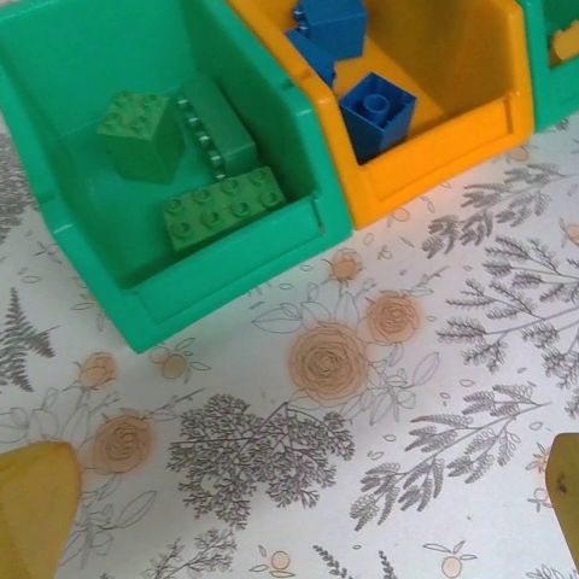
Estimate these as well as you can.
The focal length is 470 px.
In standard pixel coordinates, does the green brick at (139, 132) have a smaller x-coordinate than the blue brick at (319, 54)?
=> Yes
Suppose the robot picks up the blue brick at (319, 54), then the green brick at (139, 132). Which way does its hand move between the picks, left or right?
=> Left
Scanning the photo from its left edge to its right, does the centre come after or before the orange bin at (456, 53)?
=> Before
